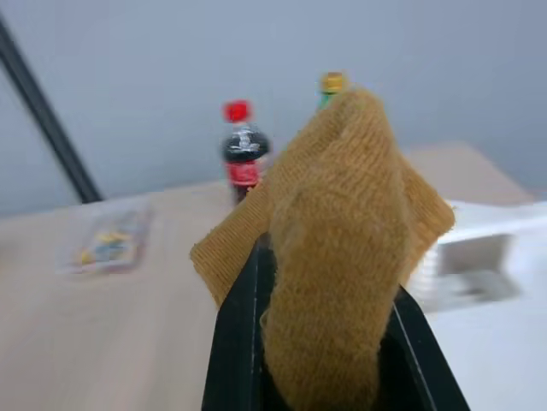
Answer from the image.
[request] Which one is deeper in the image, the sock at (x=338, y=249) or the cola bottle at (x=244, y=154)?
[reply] The cola bottle.
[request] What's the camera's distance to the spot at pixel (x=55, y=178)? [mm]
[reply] 726 millimetres.
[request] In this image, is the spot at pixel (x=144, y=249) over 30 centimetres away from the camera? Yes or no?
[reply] Yes.
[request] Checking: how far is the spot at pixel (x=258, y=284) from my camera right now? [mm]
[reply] 69 millimetres.
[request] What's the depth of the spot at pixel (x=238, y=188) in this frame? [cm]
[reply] 41.8 centimetres.
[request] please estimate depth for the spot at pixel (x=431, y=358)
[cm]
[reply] 5.5 centimetres.
